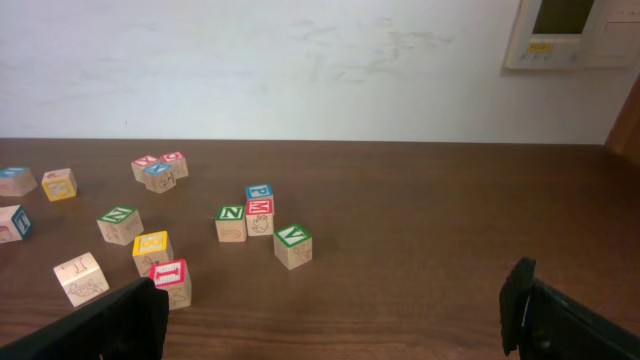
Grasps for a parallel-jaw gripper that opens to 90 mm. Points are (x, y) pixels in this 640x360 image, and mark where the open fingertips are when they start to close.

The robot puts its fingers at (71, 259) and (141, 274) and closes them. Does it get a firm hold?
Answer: No

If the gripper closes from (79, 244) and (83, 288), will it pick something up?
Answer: No

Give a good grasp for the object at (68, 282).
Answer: [[47, 278], [125, 293]]

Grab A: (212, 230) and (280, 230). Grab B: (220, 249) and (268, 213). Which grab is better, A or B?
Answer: A

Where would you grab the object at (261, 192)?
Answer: [[212, 223], [282, 213]]

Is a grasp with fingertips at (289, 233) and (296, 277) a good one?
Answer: Yes

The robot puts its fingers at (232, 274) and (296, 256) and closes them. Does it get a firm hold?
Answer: No

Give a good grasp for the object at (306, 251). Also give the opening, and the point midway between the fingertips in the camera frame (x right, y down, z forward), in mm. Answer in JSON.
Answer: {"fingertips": [[263, 263], [321, 243]], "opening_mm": 67, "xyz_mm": [-25, 79, 347]}

